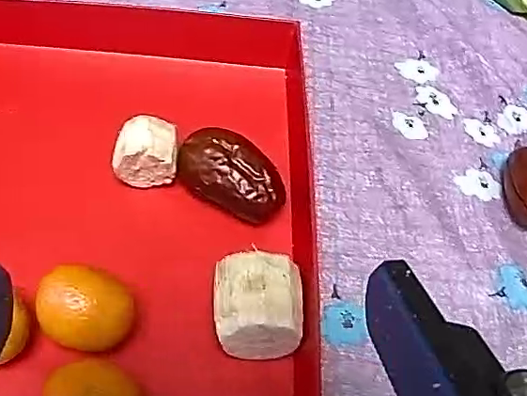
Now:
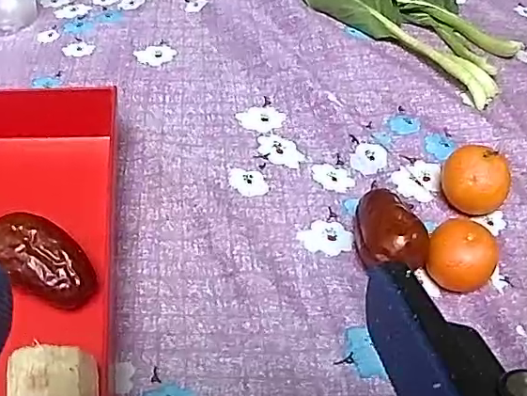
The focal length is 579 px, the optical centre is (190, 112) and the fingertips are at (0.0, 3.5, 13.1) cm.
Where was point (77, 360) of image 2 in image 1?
[288, 268]
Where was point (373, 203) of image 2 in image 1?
[522, 158]
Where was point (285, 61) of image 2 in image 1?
[437, 20]
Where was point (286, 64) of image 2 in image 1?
[439, 23]
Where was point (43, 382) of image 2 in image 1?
[260, 285]
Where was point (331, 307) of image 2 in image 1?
[485, 245]
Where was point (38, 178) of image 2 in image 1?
[218, 99]
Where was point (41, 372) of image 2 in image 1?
[258, 276]
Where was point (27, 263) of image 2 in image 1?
[228, 176]
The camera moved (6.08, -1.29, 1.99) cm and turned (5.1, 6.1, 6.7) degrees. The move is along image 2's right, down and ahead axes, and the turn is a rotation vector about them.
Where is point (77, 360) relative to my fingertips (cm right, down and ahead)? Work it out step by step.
Same point in image 1: (288, 268)
Lens distortion: too large to triangulate
Estimated depth ≈ 18.2 cm
Right of the camera ≈ -3.9 cm
Down from the camera ≈ 8.4 cm
Offset = (right, down, depth) - fingertips = (-3.9, 8.4, 18.2) - (0.0, 3.5, 13.1) = (-3.9, 4.9, 5.1) cm
Between the fingers? no
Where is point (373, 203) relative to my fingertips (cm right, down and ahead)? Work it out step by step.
Same point in image 1: (522, 158)
Lens distortion: too large to triangulate
Estimated depth ≈ 25.3 cm
Right of the camera ≈ 8.3 cm
Down from the camera ≈ 4.1 cm
Offset = (right, down, depth) - fingertips = (8.3, 4.1, 25.3) - (0.0, 3.5, 13.1) = (8.3, 0.6, 12.2) cm
Between the fingers? no
